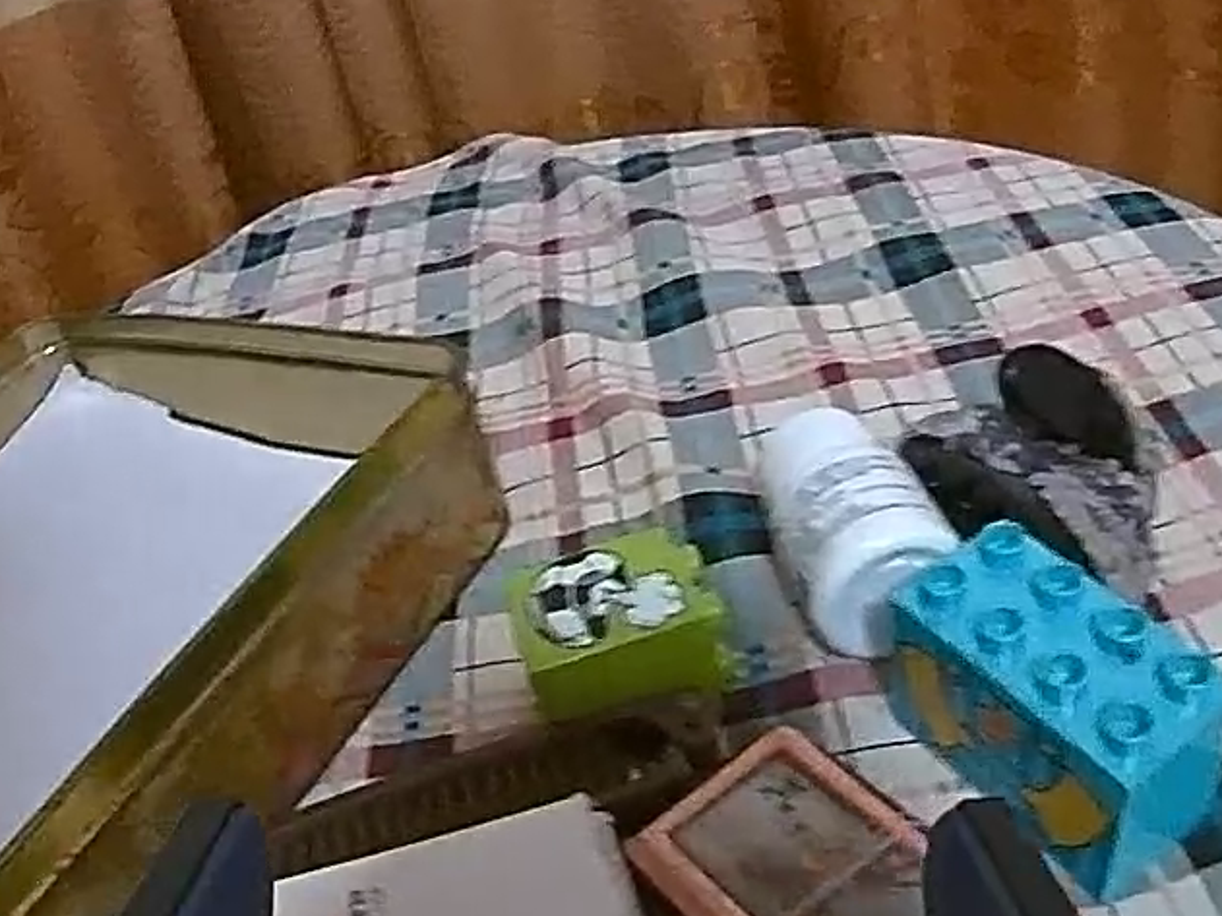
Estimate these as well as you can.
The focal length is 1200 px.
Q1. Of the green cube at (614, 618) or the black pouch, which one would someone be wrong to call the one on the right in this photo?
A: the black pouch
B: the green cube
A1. B

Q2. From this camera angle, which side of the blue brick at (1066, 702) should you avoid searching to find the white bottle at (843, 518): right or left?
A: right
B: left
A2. A

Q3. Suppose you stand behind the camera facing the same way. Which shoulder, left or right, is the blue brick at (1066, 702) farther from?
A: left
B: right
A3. A

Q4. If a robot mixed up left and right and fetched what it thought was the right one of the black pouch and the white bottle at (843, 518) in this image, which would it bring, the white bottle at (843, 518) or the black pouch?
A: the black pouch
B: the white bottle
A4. B

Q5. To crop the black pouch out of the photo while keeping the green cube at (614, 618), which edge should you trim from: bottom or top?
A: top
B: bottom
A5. A

